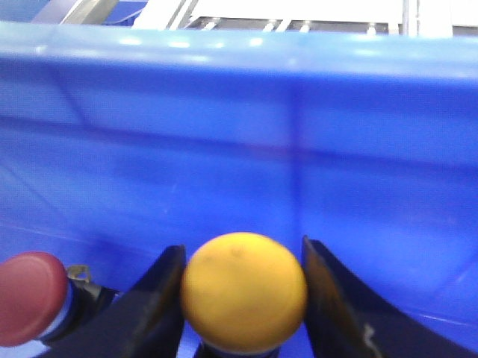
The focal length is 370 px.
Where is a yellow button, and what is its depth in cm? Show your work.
Location: (244, 289)
Endpoints: (181, 293), (306, 293)
Size in pixels = 306 - 181 = 125 px
True size ≈ 3.4 cm
Depth = focal length × true size / size in pixels = 370 × 3.4 / 125 = 10.1 cm
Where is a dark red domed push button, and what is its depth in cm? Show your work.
Location: (33, 280)
Endpoints: (33, 252), (33, 338)
Size in pixels = 338 - 252 = 86 px
True size ≈ 3.5 cm
Depth = focal length × true size / size in pixels = 370 × 3.5 / 86 = 15.1 cm
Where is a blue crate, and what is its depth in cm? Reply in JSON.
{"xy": [148, 141], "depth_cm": 13.1}
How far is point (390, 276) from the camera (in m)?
0.176
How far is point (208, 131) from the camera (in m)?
0.118
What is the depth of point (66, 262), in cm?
24.1
